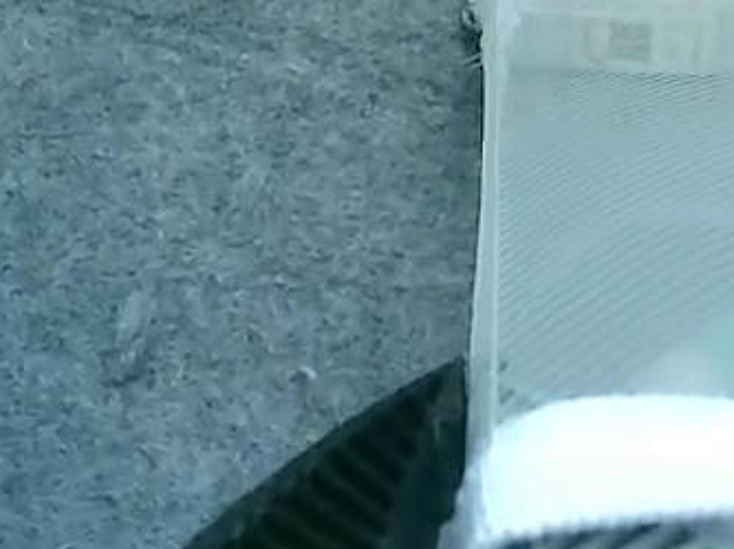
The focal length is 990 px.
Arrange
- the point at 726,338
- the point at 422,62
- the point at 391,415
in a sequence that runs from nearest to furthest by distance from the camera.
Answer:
the point at 391,415, the point at 726,338, the point at 422,62

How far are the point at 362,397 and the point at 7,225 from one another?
110 millimetres

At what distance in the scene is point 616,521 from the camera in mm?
96

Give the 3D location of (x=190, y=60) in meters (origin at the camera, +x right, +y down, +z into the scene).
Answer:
(-0.049, -0.060, 0.286)

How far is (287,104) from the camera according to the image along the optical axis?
0.928ft

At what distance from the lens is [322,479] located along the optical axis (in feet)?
0.369

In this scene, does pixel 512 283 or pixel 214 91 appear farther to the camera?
pixel 214 91

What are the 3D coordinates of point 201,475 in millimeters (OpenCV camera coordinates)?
(-46, 56, 289)

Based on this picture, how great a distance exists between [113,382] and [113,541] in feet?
0.146

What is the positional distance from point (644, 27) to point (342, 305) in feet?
0.367

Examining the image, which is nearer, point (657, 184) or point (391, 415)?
point (391, 415)

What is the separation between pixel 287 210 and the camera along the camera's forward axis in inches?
11.17

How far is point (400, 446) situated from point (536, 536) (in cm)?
2.6

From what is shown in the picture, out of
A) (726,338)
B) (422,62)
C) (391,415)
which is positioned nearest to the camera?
(391,415)

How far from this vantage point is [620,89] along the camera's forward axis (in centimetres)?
25.8

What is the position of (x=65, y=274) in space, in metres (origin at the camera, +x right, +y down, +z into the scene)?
(-0.084, 0.000, 0.293)

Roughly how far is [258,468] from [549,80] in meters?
0.134

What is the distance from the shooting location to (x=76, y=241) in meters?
0.292

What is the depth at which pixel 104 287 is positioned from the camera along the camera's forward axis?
292 millimetres

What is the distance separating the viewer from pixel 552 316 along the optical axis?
0.257 metres

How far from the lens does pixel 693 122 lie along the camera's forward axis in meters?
0.255

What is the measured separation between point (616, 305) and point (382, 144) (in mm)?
79
